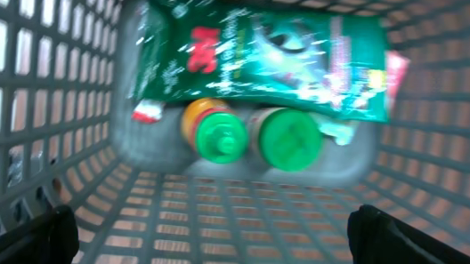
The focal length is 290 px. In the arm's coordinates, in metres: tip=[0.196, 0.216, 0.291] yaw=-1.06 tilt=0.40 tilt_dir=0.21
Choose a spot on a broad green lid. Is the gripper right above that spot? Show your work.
Broad green lid: pixel (221, 137)
Spot straight below the gripper: (191, 137)
Offset right in the picture ≈ 0.027 m
Offset up in the picture ≈ 0.003 m
Picture right, in the arm's axes = (cos(yaw), sin(yaw)) = (cos(-1.06), sin(-1.06)) = (0.489, -0.872)
Picture up, in the arm's axes = (-sin(yaw), cos(yaw)) = (0.872, 0.489)
Move = offset right * picture right + offset up * picture up = 0.027 * (0.489, -0.872) + 0.003 * (0.872, 0.489) = (0.016, -0.022) m
Target = tip + move = (0.196, 0.216) + (0.016, -0.022) = (0.212, 0.194) m
Distance to move = sqrt(0.016^2 + (-0.022)^2) = 0.027 m
Lined up (within 0.02 m)? 0.027 >= 0.02, so no
